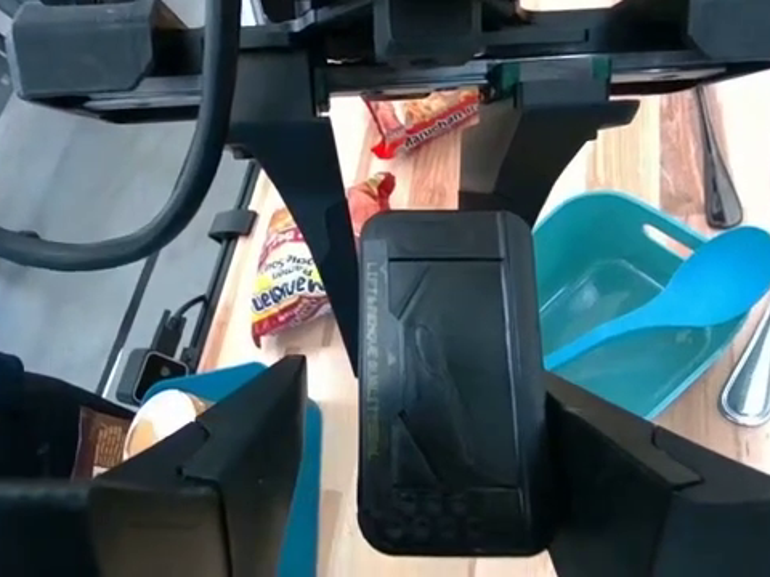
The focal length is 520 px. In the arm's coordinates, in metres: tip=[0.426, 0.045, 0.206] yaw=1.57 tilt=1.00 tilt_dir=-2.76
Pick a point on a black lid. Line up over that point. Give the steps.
Black lid: pixel (451, 369)
Going straight down, the gripper lands at: (590, 508)
Error right in the image ≈ 0.017 m (measured parallel to the ground, though from here the point appears left of the landing spot)
Error up in the image ≈ -0.008 m (measured parallel to the ground, though from here the point appears above the landing spot)
Image right, in the arm's axes = (cos(yaw), sin(yaw)) = (cos(1.57), sin(1.57)) = (0.001, 1.000)
Image up, in the arm's axes = (-sin(yaw), cos(yaw)) = (-1.000, 0.001)
Move = error right · image right + error up · image up = 0.017 · (0.001, 1.000) + (-0.008) · (-1.000, 0.001) = (0.008, 0.017) m
Target = tip + move = (0.426, 0.045) + (0.008, 0.017) = (0.434, 0.062) m
Distance to move = √(0.008² + 0.017²) = 0.019 m
Lined up already (within 0.02 m)? 0.019 < 0.02, so yes
